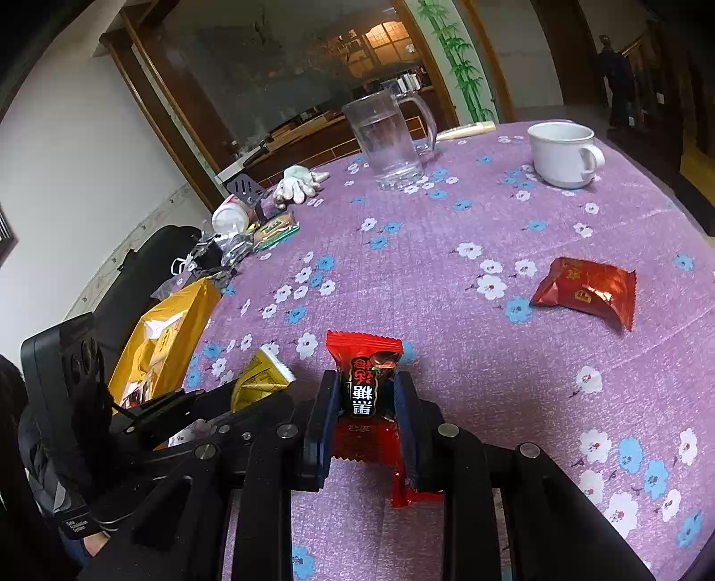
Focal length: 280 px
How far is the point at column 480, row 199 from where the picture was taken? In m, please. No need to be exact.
about 0.28 m
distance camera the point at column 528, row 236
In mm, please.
about 212 mm
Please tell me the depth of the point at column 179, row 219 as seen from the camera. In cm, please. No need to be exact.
about 150 cm
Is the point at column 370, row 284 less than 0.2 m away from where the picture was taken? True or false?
false
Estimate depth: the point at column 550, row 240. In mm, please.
about 198 mm
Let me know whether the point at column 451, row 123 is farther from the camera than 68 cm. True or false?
true
